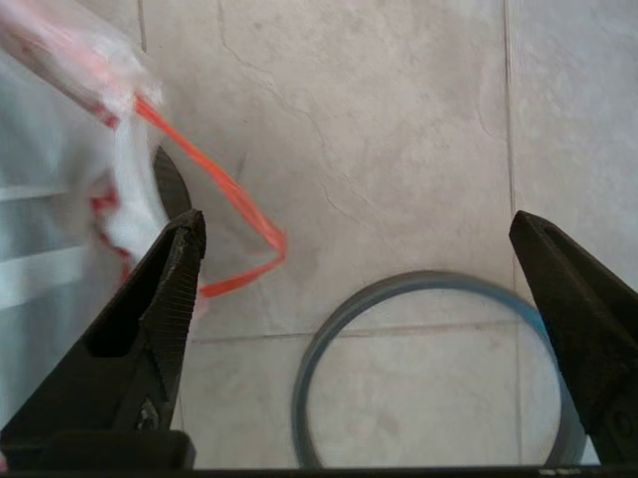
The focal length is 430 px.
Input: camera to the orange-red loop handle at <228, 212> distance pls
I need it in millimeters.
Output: about 374 millimeters
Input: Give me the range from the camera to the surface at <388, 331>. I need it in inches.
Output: about 14.9 inches
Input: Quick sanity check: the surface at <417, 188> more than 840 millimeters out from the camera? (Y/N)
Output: N
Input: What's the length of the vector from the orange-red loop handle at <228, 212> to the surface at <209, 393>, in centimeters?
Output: about 16.6 centimeters
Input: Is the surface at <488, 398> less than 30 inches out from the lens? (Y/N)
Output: Y
